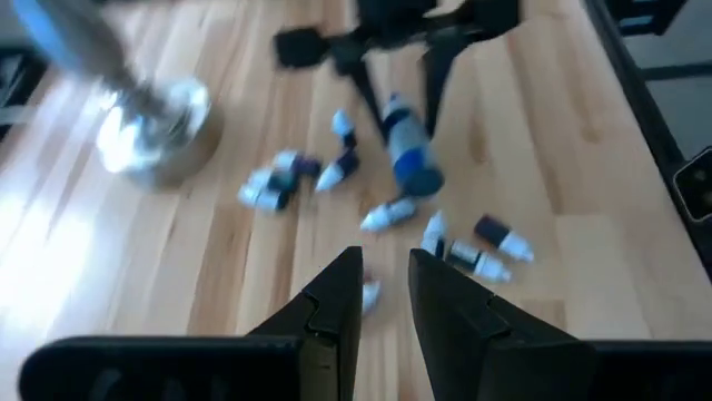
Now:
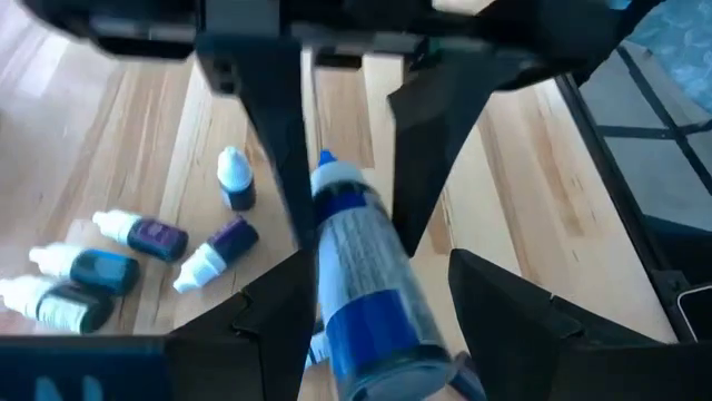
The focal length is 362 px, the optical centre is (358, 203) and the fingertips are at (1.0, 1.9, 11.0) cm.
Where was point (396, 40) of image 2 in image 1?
[417, 33]
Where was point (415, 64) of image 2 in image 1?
[431, 43]
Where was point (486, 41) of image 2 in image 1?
[459, 24]
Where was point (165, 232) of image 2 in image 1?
[309, 162]
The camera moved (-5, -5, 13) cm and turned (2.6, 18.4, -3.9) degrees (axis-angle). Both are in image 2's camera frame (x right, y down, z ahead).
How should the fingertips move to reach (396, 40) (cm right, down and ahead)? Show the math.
Same point in image 1: (417, 33)
Lens distortion: small
With the camera's turn undone = (417, 33) rotated by (-2.6, -18.4, 3.9) degrees = (310, 54)
Shift in x = 310 - 396 = -86 px
Pixels from centre = 310 - 358 = -48 px
Depth = (focal length * move right - pixels from centre * move ahead) / shift = (362 * (-5) - (-48) * 13) / (-86) = (-1810 - (-624)) / (-86) = -1186 / (-86) = 13.8 cm
Right of the camera = (x - centre x) * depth / focal length = (396 - 358) * 13.8 / 362 = 1.4 cm
Down from the camera = (y - centre y) * depth / focal length = (40 - 203) * 13.8 / 362 = -6.2 cm
From the fingertips = (right, down, depth) - fingertips = (1.4, -6.2, 13.8) - (1.0, 1.9, 11.0) = (0.4, -8.1, 2.8) cm
Between the fingers? no
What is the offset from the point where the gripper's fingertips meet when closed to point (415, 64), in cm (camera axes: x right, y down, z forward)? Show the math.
Same point in image 1: (431, 43)
Lens distortion: small
With the camera's turn undone = (431, 43) rotated by (-2.6, -18.4, 3.9) degrees = (323, 66)
Shift in x = 323 - 415 = -92 px
Pixels from centre = 323 - 358 = -35 px
Depth = (focal length * move right - pixels from centre * move ahead) / shift = (362 * (-5) - (-35) * 13) / (-92) = (-1810 - (-455)) / (-92) = -1355 / (-92) = 14.7 cm
Right of the camera = (x - centre x) * depth / focal length = (415 - 358) * 14.7 / 362 = 2.3 cm
Down from the camera = (y - centre y) * depth / focal length = (64 - 203) * 14.7 / 362 = -5.6 cm
From the fingertips = (right, down, depth) - fingertips = (2.3, -5.6, 14.7) - (1.0, 1.9, 11.0) = (1.3, -7.5, 3.7) cm
Between the fingers? no
